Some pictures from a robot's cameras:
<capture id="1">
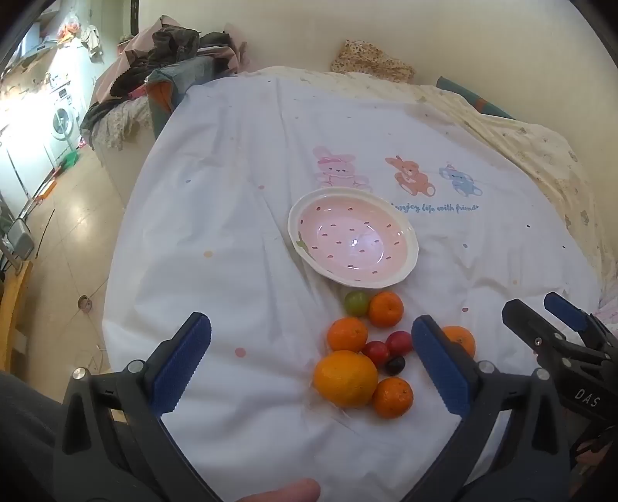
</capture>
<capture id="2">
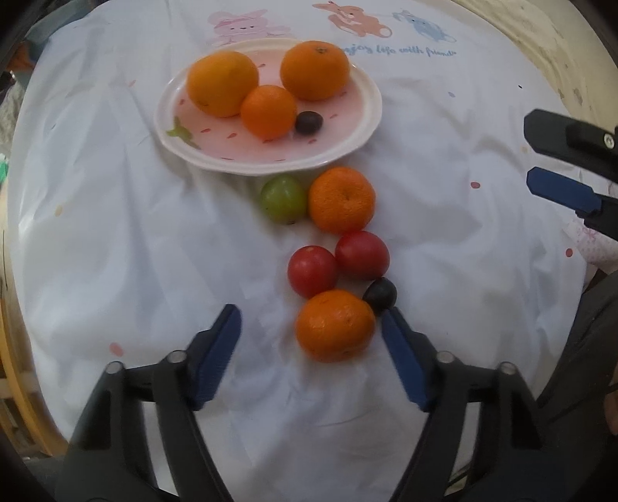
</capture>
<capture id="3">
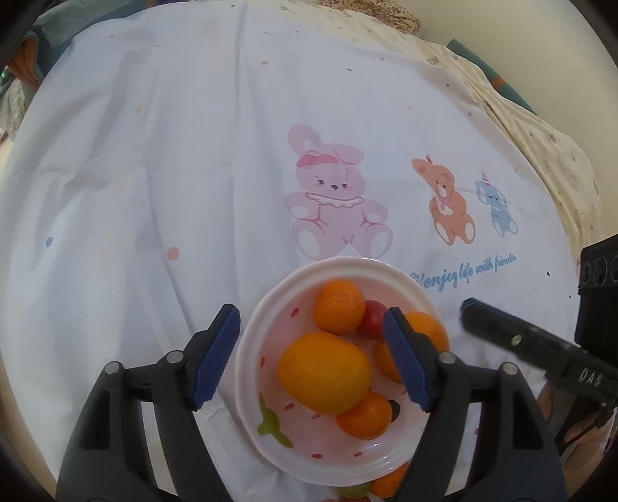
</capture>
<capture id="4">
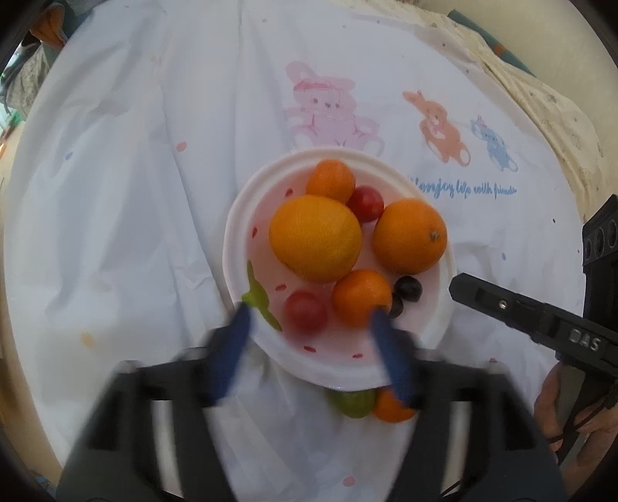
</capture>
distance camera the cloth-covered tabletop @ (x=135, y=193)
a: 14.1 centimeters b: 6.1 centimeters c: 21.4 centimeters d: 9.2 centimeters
a: 14.1 centimeters
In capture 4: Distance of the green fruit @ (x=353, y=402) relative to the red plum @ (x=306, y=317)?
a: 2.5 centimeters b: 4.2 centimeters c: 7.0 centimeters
c: 7.0 centimeters
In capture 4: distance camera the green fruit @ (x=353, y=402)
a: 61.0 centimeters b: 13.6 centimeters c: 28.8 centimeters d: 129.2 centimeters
b: 13.6 centimeters
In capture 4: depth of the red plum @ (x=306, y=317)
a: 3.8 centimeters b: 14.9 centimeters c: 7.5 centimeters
b: 14.9 centimeters
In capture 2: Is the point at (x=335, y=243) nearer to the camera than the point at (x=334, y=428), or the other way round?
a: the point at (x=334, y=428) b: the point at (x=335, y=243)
a: the point at (x=334, y=428)
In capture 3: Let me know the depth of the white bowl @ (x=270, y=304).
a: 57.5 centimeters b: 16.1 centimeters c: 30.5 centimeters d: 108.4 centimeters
b: 16.1 centimeters
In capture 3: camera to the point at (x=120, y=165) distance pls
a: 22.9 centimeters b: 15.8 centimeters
b: 15.8 centimeters
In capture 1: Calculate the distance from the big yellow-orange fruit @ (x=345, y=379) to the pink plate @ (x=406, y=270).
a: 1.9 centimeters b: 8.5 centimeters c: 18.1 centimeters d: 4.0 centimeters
c: 18.1 centimeters
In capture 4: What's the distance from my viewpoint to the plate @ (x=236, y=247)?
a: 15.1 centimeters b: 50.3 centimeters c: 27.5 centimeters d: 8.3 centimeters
a: 15.1 centimeters
